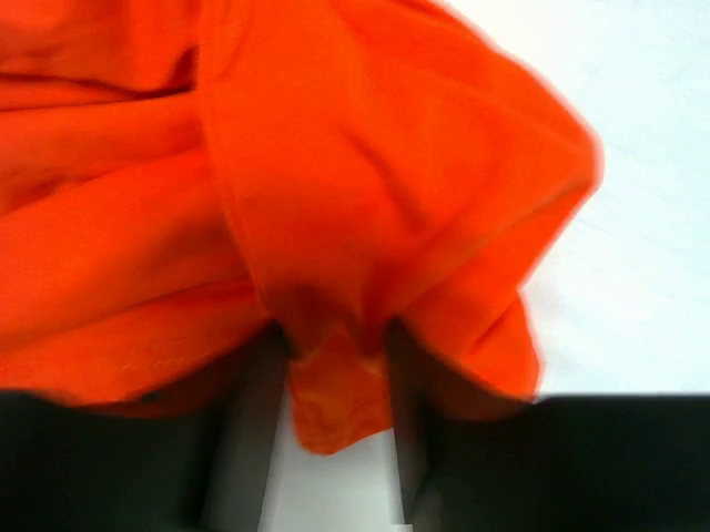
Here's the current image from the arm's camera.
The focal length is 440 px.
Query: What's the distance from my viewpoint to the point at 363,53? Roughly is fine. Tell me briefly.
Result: The depth is 133 mm.
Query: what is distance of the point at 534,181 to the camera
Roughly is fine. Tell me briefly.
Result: Estimated at 146 mm.
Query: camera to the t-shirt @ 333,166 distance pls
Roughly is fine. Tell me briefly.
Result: Close to 134 mm.
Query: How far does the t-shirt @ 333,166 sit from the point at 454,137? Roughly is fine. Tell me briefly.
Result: That's roughly 41 mm.
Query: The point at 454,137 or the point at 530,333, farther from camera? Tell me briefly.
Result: It would be the point at 530,333.
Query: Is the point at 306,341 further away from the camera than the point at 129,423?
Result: Yes
